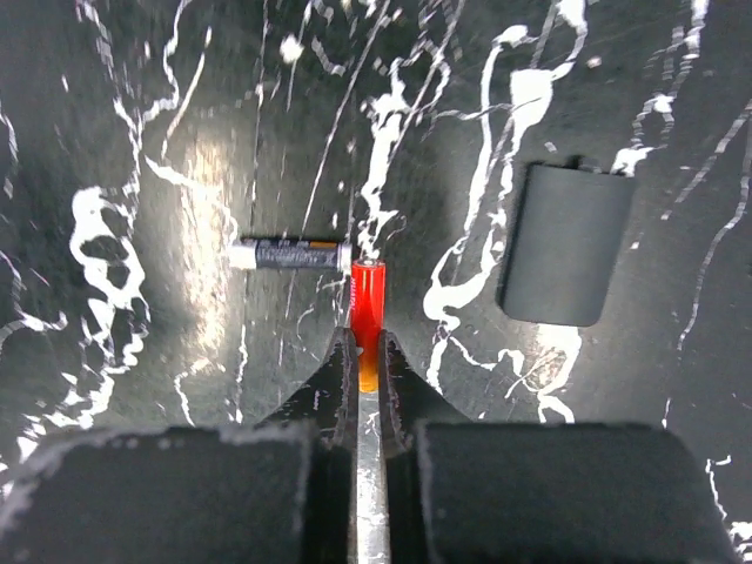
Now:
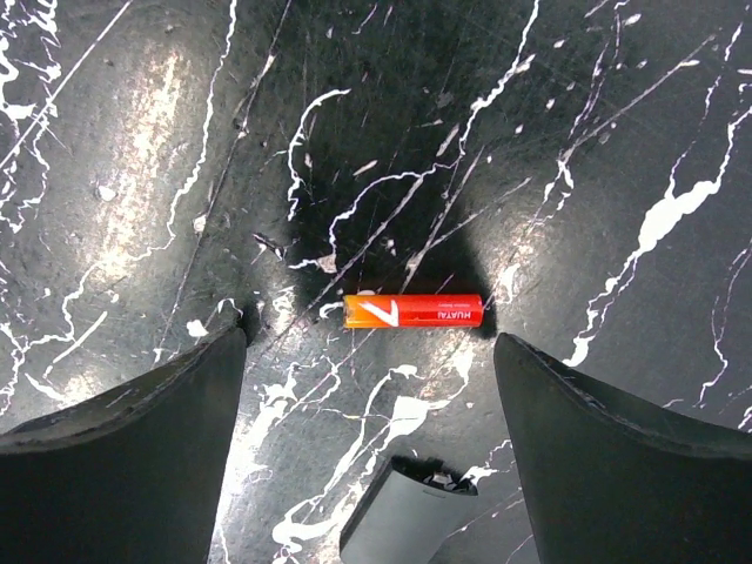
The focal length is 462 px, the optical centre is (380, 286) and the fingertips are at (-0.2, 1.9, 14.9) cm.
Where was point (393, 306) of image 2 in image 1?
out of view
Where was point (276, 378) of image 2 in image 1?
[383, 86]
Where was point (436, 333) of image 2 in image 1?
out of view
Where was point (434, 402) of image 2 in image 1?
[555, 69]
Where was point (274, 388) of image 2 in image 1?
[382, 101]
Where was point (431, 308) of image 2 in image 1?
out of view
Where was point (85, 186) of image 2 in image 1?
out of view
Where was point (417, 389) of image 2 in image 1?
[532, 58]
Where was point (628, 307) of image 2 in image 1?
out of view
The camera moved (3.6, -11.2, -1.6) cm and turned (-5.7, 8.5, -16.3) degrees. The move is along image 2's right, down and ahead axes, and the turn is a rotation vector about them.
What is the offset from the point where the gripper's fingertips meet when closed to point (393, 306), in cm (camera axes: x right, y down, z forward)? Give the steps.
Match in image 1: out of view, so can't triangulate
Depth ≈ 14.1 cm
Right of the camera = (x - centre x) × depth / focal length = (393 - 380) × 14.1 / 462 = 0.4 cm
Down from the camera = (y - centre y) × depth / focal length = (306 - 286) × 14.1 / 462 = 0.6 cm
Offset = (right, down, depth) - fingertips = (0.4, 0.6, 14.1) - (-0.2, 1.9, 14.9) = (0.6, -1.3, -0.8) cm
Is that point where the fingertips would close? maybe
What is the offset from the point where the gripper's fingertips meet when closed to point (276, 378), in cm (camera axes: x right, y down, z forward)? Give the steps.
Match in image 1: (383, 86)
Lens distortion: small
Corrected for the turn = (383, 86) rotated by (5.7, -8.5, 16.3) degrees = (379, 29)
Shift in y = 29 - 378 = -349 px
Pixels from centre = 29 - 286 = -257 px
Depth = (focal length × move down - pixels from centre × move ahead) / shift = (462 × (-11.2) - (-257) × (-1.6)) / (-349) = (-5174.4 - 411.2) / (-349) = -5585.6 / (-349) = 16.0 cm
Right of the camera = (x - centre x) × depth / focal length = (276 - 380) × 16.0 / 462 = -3.6 cm
Down from the camera = (y - centre y) × depth / focal length = (378 - 286) × 16.0 / 462 = 3.2 cm
Offset = (right, down, depth) - fingertips = (-3.6, 3.2, 16.0) - (-0.2, 1.9, 14.9) = (-3.4, 1.3, 1.1) cm
Is that point where the fingertips would close? maybe
